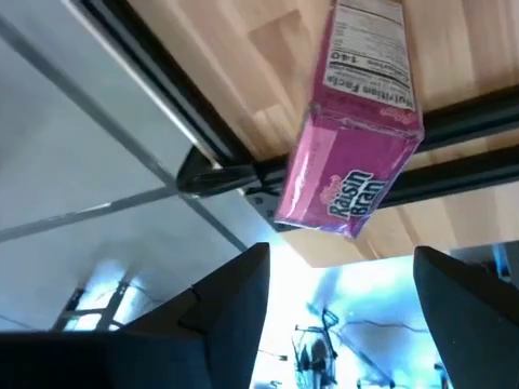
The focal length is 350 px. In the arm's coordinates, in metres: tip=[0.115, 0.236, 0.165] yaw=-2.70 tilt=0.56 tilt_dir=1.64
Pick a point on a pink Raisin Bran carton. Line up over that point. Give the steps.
Pink Raisin Bran carton: pixel (354, 142)
Going straight down, the gripper lands at: (360, 174)
Gap right in the picture ≈ -0.004 m
Gap up in the picture ≈ 0.015 m
Picture right, in the arm's axes = (cos(yaw), sin(yaw)) = (cos(-2.70), sin(-2.70)) = (-0.904, -0.427)
Picture up, in the arm's axes = (-sin(yaw), cos(yaw)) = (0.427, -0.904)
Move = gap right · picture right + gap up · picture up = -0.004 · (-0.904, -0.427) + 0.015 · (0.427, -0.904) = (0.010, -0.012) m
Target = tip + move = (0.115, 0.236) + (0.010, -0.012) = (0.125, 0.224) m
Length of the move = √(0.010² + (-0.012)²) = 0.016 m
Already lined up (within 0.02 m)? 0.016 < 0.02, so yes
